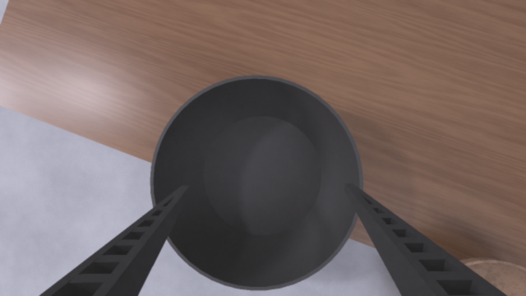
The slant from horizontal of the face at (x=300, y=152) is 0°.
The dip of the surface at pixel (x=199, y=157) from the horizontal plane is 55°.
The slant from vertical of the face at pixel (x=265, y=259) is 19°.
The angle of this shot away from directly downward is 6°.
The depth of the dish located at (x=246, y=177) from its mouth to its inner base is 5.6 centimeters.
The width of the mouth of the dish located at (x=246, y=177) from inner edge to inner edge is 13.5 centimeters.
